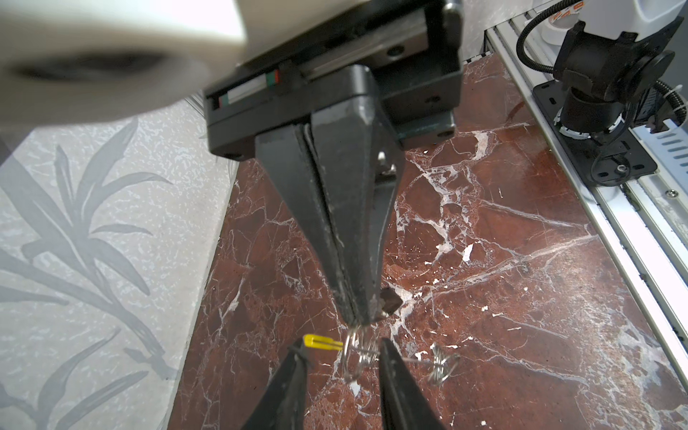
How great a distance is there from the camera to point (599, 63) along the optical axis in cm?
26.2

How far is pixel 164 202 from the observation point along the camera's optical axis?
0.558 m

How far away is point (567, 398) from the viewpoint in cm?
25.4

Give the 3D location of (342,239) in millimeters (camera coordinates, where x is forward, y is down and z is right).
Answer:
(88, 9, 0)

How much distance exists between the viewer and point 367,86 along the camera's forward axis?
7.6 centimetres

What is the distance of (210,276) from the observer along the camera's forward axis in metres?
0.569

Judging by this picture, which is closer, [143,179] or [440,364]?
[440,364]

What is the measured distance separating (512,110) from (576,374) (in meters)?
0.380

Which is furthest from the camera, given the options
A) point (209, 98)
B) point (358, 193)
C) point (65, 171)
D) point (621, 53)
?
point (65, 171)

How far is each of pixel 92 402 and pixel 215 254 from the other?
29.5 cm

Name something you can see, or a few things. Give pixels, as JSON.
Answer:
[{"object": "small ring", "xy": [351, 357]}]

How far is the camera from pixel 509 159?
394 mm

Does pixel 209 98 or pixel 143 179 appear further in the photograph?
pixel 143 179

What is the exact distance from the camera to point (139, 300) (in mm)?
477

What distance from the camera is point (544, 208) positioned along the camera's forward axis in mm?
342

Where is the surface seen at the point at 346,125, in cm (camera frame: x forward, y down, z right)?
(7.6, -2.6, 0.1)

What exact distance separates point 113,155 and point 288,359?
624mm

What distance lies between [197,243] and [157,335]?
0.200 metres
